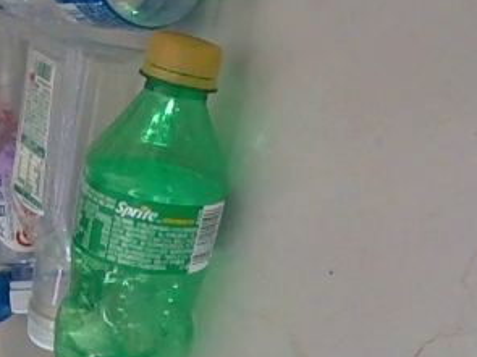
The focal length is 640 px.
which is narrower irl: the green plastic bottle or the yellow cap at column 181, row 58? The yellow cap.
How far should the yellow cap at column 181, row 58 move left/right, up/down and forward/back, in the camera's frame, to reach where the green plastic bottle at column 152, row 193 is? Left 1.1 cm; down 5.2 cm; back 0.1 cm.
